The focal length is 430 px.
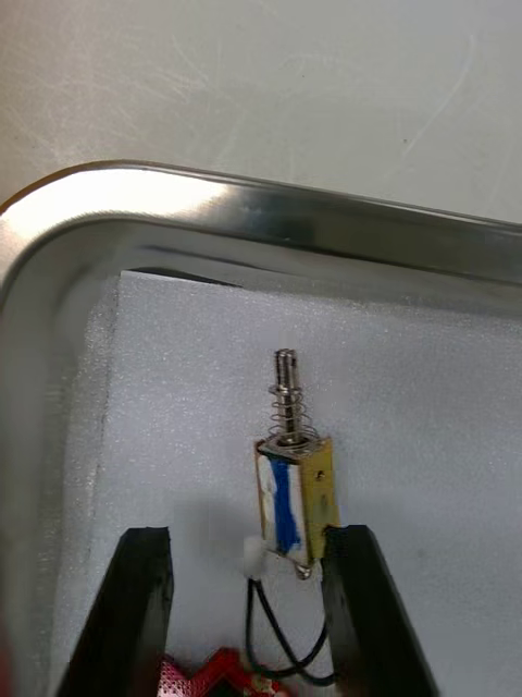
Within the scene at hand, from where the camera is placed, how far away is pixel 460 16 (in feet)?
0.346

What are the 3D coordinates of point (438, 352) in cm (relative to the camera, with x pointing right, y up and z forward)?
(5.2, -0.4, 11.7)

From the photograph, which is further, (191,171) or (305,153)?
(305,153)

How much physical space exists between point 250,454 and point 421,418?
4.9cm

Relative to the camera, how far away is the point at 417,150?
0.111m

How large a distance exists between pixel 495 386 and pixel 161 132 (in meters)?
0.113

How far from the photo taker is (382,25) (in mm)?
106

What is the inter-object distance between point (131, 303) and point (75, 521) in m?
0.066

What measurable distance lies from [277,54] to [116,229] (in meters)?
0.063

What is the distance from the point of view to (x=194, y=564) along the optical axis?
0.412 feet

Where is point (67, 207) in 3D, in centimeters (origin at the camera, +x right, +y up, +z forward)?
(-3.6, 2.6, 8.4)

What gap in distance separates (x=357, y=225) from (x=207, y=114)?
5.5 centimetres

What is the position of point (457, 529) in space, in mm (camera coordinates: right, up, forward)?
(61, -56, 125)

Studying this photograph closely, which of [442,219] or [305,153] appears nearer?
[442,219]

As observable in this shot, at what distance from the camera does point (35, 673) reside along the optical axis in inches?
4.98

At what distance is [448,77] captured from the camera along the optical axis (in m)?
0.108

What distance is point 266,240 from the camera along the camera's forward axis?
84 millimetres

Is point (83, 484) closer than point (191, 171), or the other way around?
point (191, 171)

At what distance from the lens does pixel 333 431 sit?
0.120m

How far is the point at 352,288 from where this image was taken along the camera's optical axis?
4.36 inches

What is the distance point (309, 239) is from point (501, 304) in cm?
5.8
